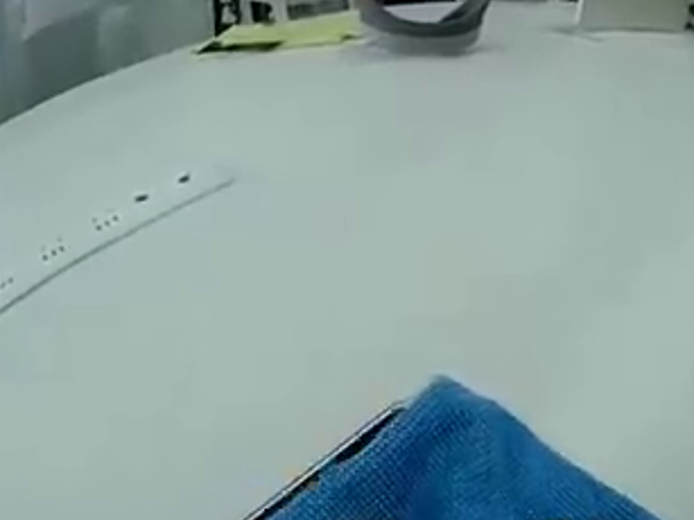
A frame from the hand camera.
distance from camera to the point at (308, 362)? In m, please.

0.191 meters.

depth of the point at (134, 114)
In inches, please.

19.7 inches.

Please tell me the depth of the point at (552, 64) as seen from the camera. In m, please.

0.564 meters.

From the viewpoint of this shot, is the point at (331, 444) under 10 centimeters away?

No.

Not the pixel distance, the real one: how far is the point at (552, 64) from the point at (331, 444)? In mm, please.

589 millimeters.

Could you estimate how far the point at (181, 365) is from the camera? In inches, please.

7.8 inches.

